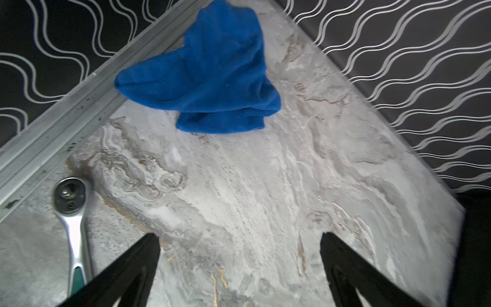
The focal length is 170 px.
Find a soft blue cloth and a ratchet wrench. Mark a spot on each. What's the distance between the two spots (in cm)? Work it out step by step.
Soft blue cloth: pixel (207, 79), depth ≈ 21.3 cm
Ratchet wrench: pixel (71, 212), depth ≈ 15.4 cm
Offset across the image ≈ 17.2 cm
Depth offset = 21.3 - 15.4 = 5.9 cm
Total distance = √(offset across the image² + depth offset²) = √(17.2² + 5.9²) = 18.2 cm
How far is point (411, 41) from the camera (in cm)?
27.2
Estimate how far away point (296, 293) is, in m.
0.228
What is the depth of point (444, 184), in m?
0.382
